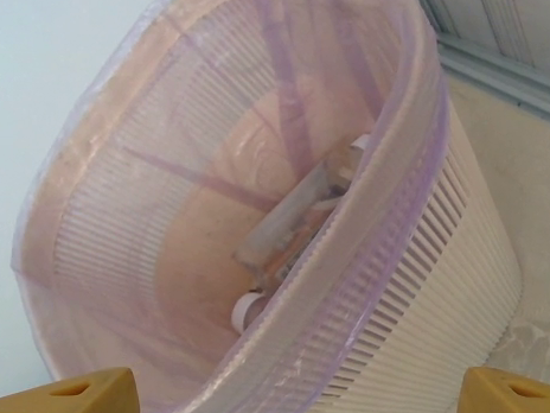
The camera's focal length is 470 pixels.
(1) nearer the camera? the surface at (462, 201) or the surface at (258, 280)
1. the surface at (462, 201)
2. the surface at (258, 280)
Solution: 1. the surface at (462, 201)
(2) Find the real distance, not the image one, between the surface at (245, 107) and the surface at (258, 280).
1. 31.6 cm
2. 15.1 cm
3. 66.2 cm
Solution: 2. 15.1 cm
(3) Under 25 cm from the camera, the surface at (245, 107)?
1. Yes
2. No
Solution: 2. No
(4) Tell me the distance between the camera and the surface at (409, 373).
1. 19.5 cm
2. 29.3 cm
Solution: 2. 29.3 cm
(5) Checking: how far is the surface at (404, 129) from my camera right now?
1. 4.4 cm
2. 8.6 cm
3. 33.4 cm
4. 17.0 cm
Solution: 4. 17.0 cm
